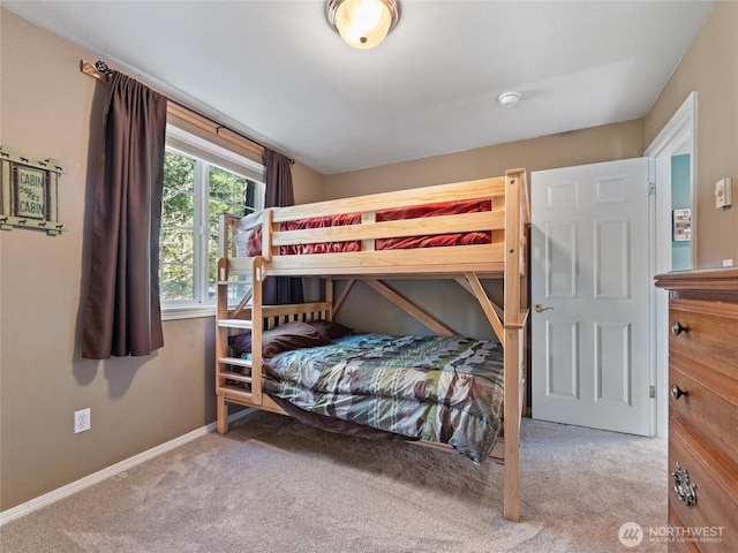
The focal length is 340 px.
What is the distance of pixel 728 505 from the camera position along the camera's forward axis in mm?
626

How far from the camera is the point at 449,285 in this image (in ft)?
10.2

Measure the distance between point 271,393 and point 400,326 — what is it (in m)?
1.50

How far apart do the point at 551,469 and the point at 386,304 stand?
6.18 ft

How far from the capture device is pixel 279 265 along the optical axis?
2.18 metres

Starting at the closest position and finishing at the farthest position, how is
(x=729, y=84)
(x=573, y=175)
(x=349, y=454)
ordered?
1. (x=729, y=84)
2. (x=349, y=454)
3. (x=573, y=175)

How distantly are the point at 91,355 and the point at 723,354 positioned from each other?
7.92ft

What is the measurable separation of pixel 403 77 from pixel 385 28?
0.49 metres

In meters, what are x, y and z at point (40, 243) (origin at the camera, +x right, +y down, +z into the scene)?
(-1.60, -0.16, 1.64)

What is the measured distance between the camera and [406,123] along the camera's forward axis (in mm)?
2619

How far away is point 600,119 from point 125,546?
372cm

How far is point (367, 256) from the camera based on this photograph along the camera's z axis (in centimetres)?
186

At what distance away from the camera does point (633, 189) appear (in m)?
2.38

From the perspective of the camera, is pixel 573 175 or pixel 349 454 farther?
pixel 573 175

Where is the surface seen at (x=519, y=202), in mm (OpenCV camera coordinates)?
(673, -333, 1506)

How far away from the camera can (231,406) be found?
2.65 meters

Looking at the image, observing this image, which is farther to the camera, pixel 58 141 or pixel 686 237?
pixel 686 237

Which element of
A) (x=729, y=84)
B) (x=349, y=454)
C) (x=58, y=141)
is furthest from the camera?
(x=349, y=454)

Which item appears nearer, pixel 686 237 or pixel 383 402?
pixel 383 402

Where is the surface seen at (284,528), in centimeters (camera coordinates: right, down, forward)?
(-37, 111, 148)

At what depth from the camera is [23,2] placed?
150cm

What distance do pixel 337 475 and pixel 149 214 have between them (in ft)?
6.16

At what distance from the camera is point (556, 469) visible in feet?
6.35
